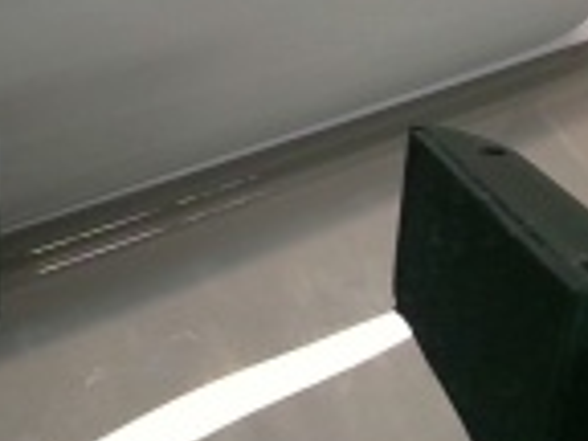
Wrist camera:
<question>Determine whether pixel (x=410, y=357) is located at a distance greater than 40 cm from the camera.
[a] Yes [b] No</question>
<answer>b</answer>
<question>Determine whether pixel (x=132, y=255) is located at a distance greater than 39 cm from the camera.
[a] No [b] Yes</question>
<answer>a</answer>
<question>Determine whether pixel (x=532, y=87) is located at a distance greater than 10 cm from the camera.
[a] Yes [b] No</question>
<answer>a</answer>
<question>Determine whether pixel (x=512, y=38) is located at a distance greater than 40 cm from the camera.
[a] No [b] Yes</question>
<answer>a</answer>
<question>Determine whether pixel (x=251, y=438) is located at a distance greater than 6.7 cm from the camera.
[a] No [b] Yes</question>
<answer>b</answer>
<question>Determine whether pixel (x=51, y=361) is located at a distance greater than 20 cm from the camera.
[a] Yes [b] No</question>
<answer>b</answer>
